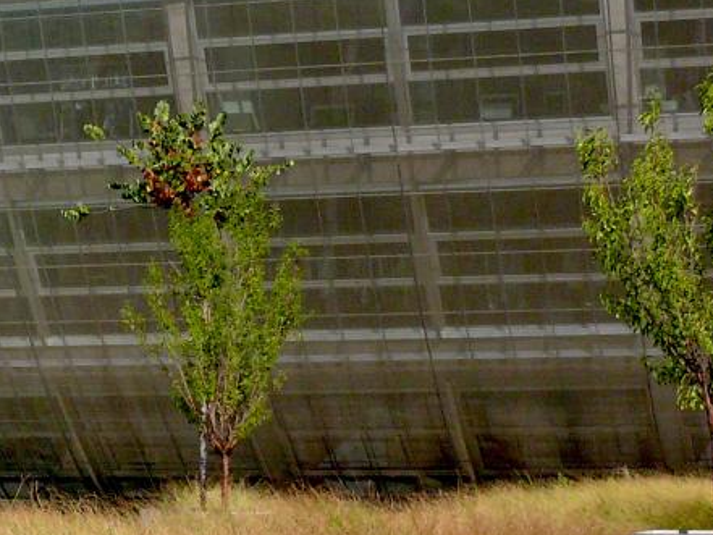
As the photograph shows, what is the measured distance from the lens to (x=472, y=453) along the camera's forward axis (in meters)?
42.9

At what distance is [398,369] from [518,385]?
1.93 meters

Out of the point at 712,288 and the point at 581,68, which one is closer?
the point at 712,288

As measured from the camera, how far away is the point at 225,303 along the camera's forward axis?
33.3 metres

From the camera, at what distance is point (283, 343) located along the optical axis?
4101 centimetres

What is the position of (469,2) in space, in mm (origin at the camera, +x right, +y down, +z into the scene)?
(1675, -3972, 38267)

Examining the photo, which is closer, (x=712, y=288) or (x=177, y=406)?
(x=712, y=288)

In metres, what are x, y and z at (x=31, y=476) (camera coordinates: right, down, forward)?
(-5.77, 3.73, 44.75)

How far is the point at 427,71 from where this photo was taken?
1531 inches

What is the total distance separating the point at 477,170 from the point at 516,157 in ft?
2.05

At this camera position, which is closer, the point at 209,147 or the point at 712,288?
the point at 712,288

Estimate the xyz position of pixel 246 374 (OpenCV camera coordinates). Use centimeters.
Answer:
(-146, 142, 3373)

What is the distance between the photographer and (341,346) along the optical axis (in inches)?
1633

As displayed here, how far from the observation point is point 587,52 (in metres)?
38.4

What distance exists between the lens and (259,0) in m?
38.8

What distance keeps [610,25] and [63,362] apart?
11.1m

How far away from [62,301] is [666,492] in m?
11.3

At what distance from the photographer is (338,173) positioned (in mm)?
39665

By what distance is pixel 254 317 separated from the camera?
33452 millimetres

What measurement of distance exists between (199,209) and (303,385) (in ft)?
25.8

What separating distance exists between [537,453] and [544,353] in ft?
7.76
